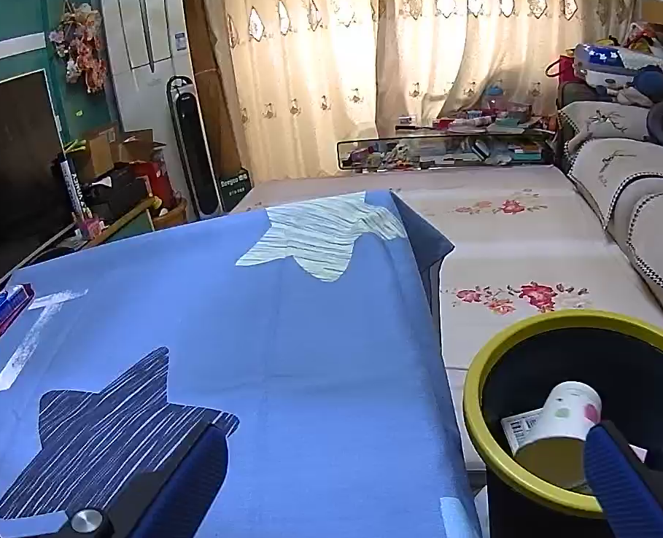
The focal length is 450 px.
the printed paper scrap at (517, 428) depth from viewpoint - 39.5 centimetres.
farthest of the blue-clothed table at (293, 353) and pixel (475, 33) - Pixel (475, 33).
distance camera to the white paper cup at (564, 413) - 34.5 centimetres.
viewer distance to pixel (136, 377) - 36.7 centimetres.
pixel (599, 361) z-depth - 39.2 centimetres.
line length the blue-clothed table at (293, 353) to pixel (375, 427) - 10.8 centimetres.
